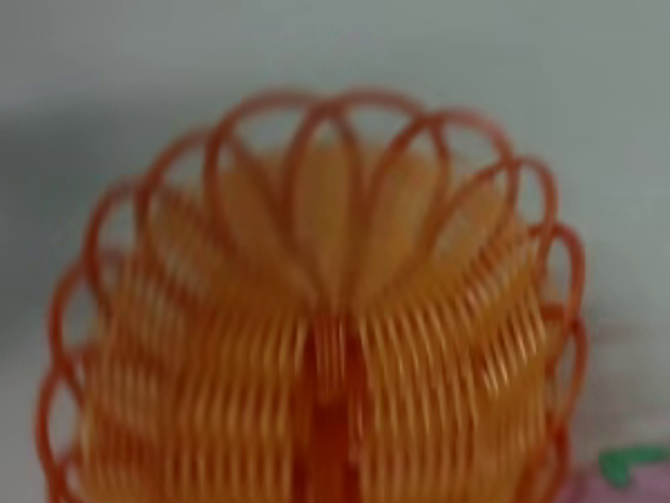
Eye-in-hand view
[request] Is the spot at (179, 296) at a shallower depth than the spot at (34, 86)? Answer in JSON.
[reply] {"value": true}
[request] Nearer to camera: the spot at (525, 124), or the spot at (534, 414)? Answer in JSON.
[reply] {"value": "spot at (534, 414)"}
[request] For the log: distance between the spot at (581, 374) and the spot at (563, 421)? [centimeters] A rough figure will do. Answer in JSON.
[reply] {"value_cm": 4}
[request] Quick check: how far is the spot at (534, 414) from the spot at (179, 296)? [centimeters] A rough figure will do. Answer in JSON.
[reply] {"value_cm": 11}
